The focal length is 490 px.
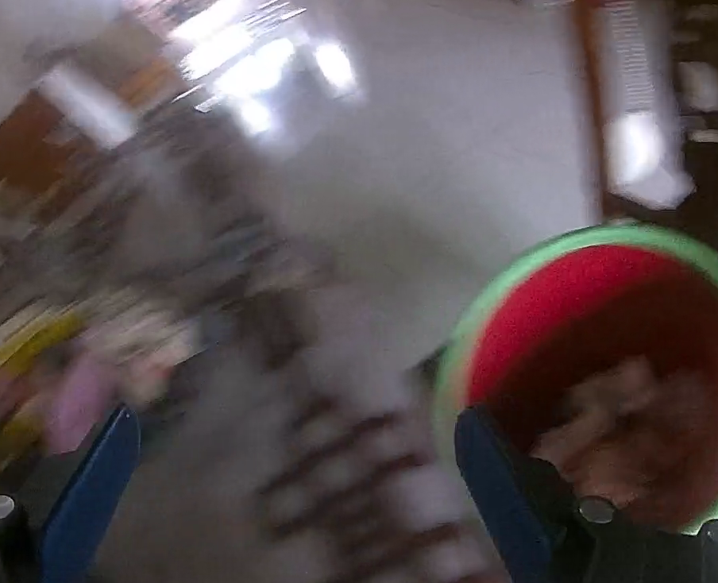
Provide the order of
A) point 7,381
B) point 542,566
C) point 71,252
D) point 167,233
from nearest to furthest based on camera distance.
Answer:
point 542,566
point 7,381
point 167,233
point 71,252

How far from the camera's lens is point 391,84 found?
1988 mm

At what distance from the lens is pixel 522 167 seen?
137.7cm

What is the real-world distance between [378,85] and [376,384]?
2.00 m

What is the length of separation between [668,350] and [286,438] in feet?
1.07

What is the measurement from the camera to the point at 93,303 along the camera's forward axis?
474 mm

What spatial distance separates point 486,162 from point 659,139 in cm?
86.7

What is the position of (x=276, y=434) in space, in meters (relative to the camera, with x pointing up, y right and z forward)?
(-0.086, -0.048, 0.279)

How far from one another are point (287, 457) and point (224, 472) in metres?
0.05

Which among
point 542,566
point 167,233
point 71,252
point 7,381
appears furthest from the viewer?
point 71,252

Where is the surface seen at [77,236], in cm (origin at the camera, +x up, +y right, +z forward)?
(7.9, -39.9, 61.0)

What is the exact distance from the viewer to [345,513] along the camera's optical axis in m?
0.23

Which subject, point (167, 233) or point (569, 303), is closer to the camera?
point (569, 303)

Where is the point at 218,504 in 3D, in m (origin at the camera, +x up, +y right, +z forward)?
(-0.129, -0.081, 0.265)

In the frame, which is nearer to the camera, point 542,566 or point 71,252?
point 542,566

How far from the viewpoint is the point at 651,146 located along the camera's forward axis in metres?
0.60

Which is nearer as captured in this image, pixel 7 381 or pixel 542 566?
pixel 542 566

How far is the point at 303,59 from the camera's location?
8.435 ft

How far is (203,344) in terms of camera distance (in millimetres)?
354

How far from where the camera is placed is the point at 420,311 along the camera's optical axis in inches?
48.84

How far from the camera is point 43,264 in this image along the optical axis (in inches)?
24.36

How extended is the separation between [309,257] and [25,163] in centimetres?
70.3

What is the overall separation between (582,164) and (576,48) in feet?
2.99
